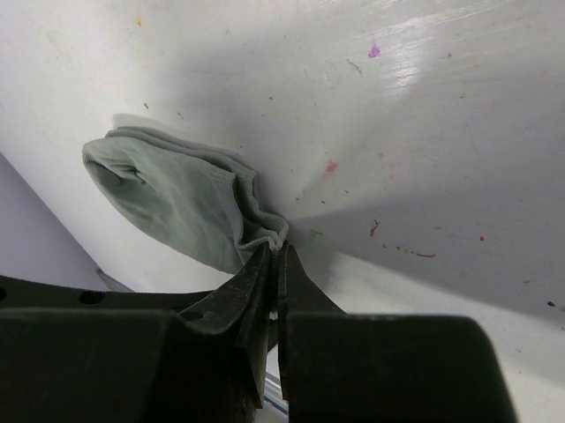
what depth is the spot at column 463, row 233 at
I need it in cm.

approx. 10.2 cm

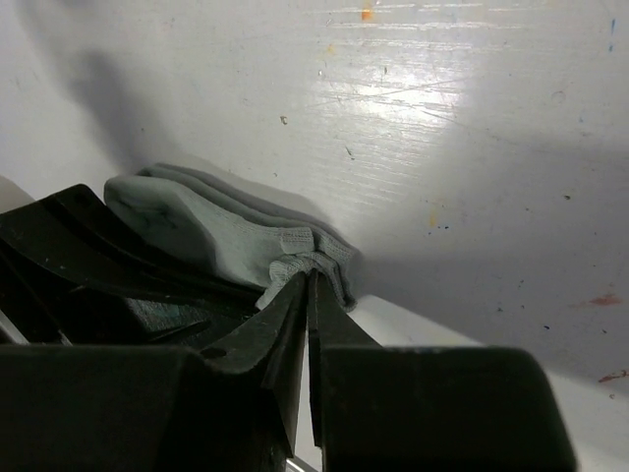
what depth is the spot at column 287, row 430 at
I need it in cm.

approx. 7.5 cm

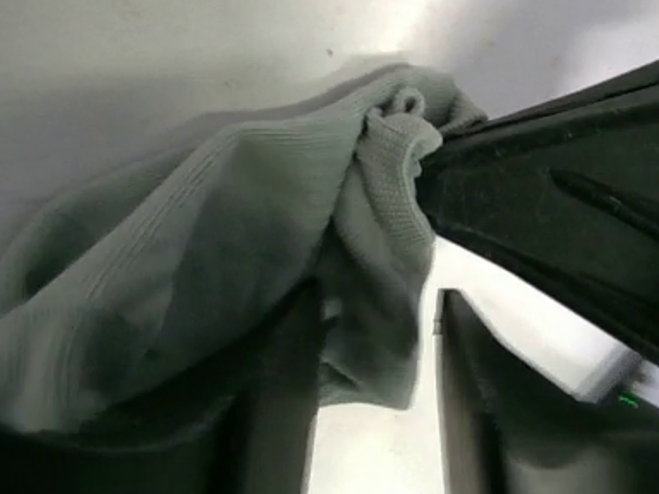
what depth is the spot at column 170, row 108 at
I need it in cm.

approx. 11.4 cm

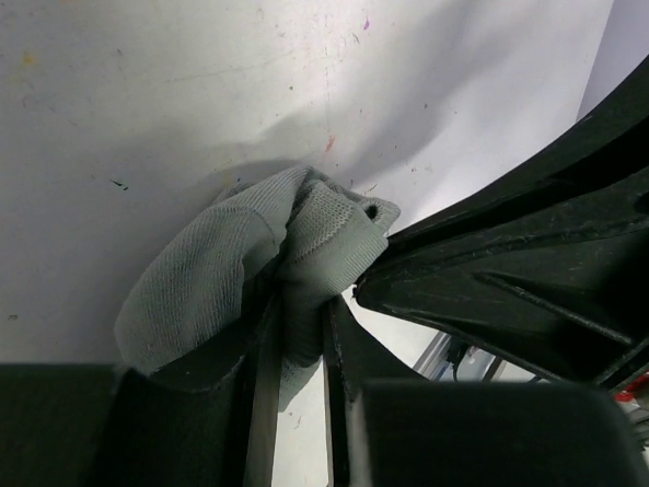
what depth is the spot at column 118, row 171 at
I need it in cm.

approx. 9.5 cm

